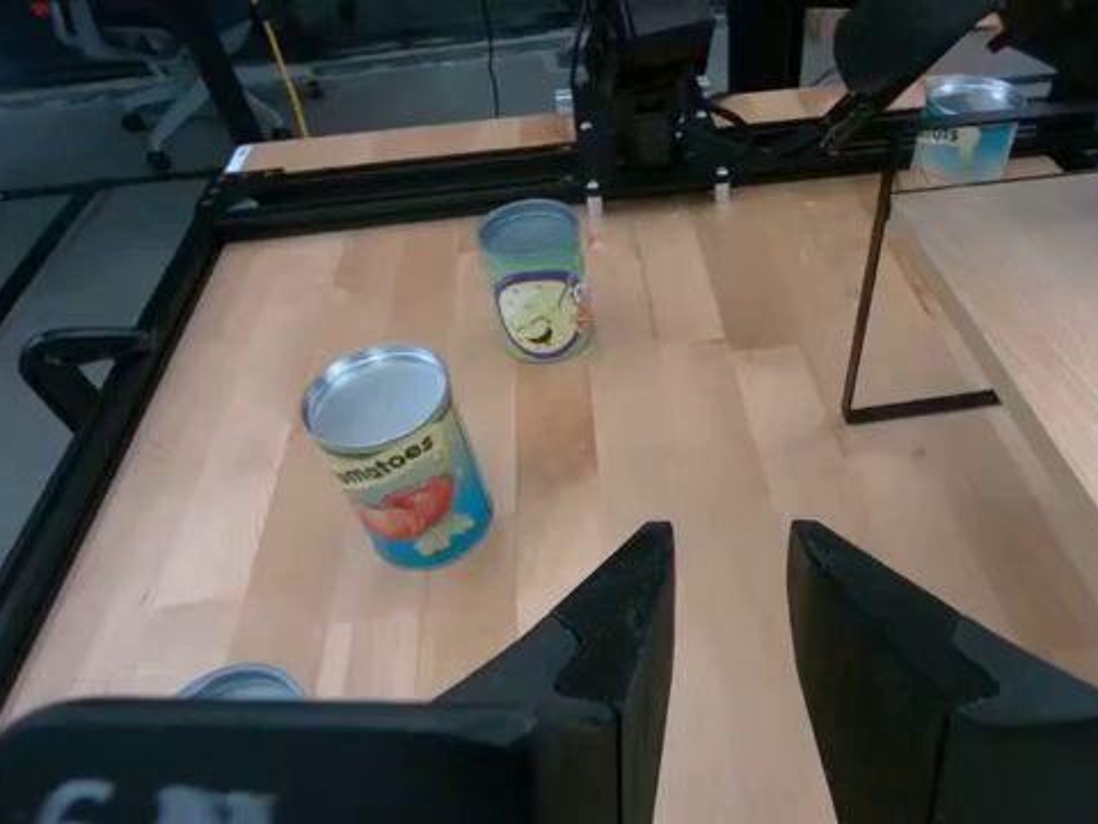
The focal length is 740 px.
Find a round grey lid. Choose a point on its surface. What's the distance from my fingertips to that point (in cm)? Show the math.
Where the fingertips would meet: pixel (727, 549), depth ≈ 11.0 cm
Round grey lid: pixel (380, 392), depth ≈ 34.0 cm
Ahead = object depth - fingertip depth = 34.0 - 11.0 = 23.0 cm
Right of the fingertips ≈ -13.8 cm
Down from the fingertips ≈ -3.2 cm
Total distance = √(ahead² + right² + down²) = √(23.0² + (-13.8)² + (-3.2)²) = 27.0 cm
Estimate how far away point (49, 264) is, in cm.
214.4
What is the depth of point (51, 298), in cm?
202.8
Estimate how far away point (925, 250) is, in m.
0.32
